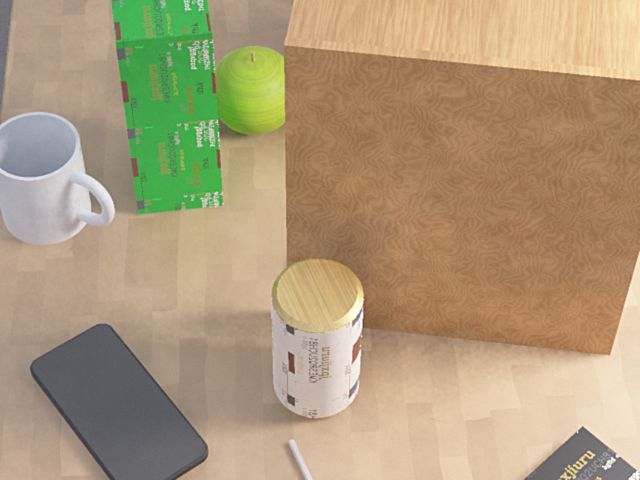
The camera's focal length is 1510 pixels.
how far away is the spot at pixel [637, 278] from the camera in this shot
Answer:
~4.1 feet
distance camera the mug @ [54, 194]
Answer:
~4.0 feet
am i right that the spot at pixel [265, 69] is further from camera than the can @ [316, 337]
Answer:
yes
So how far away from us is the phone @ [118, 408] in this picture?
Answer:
~3.8 feet
